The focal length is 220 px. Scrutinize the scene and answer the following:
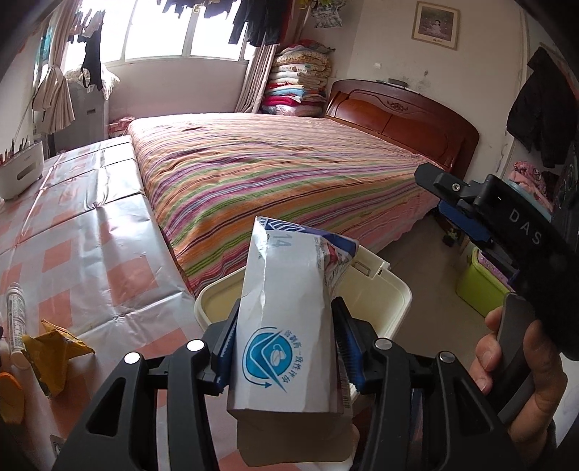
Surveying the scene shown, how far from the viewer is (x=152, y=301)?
18.3cm

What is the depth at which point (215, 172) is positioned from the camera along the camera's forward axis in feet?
1.392

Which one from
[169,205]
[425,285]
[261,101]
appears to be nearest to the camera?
[169,205]

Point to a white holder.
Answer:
[20,174]

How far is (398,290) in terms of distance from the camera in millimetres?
264

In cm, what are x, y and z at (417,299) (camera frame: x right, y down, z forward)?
(68.2, 28.7, 102.1)

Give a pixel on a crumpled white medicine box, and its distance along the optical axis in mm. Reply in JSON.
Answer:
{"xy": [286, 319], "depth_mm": 87}

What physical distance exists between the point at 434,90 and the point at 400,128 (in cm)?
58.3

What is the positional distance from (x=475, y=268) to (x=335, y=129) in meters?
1.372

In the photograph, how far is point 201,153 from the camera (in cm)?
51.5

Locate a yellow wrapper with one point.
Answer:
[54, 347]

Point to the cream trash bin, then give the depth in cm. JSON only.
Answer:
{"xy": [390, 290], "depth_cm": 27.3}

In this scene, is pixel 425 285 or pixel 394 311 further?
pixel 425 285

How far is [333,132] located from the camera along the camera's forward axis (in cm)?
138.3

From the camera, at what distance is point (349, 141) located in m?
1.211

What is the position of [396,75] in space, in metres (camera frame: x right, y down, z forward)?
(1.093, -1.729, 1.568)

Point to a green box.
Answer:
(481, 286)

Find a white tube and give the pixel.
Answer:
(16, 326)

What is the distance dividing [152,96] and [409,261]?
2.924 m

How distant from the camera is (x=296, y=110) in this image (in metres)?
2.171

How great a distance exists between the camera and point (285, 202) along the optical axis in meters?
0.399

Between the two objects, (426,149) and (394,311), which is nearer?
(394,311)

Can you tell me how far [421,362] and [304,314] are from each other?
0.054m
